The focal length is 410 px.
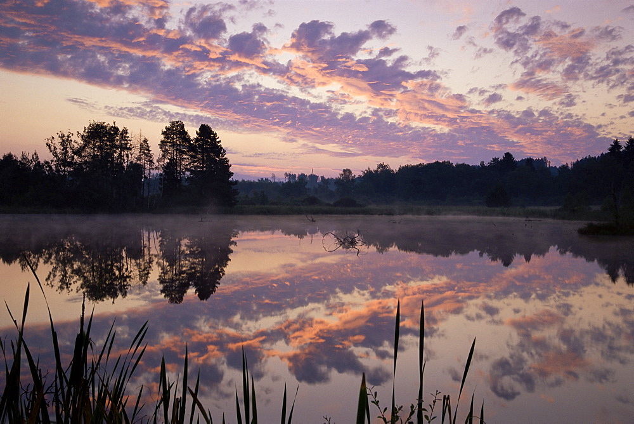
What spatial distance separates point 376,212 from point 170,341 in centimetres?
4759

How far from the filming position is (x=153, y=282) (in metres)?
10.4

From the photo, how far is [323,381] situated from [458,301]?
473 centimetres

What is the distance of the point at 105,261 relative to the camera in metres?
13.3

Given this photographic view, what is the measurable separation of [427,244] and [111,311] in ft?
48.9

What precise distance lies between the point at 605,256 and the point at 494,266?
5.88 metres

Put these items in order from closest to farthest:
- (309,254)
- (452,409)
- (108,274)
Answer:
1. (452,409)
2. (108,274)
3. (309,254)

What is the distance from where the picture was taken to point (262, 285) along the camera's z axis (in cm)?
1012

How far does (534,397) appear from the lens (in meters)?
4.55

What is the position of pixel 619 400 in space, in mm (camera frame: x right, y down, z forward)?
(3333, 2070, 4469)

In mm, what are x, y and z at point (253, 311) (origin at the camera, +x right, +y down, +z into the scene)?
(-1218, 1909, 7758)

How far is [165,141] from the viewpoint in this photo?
5075 centimetres

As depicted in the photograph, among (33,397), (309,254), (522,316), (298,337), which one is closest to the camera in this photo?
(33,397)

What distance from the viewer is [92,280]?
10.3 meters

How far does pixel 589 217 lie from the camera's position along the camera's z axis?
1768 inches

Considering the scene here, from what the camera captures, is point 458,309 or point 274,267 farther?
point 274,267

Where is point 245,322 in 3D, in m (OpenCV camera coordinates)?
(-1.25, 1.93, 7.09)

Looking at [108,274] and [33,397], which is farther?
[108,274]

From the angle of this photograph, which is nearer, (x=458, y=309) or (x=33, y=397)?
(x=33, y=397)

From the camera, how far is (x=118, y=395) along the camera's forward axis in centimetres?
240

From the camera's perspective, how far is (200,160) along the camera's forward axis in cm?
5069

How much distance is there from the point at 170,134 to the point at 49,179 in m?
14.3

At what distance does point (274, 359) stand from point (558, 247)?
1752 centimetres
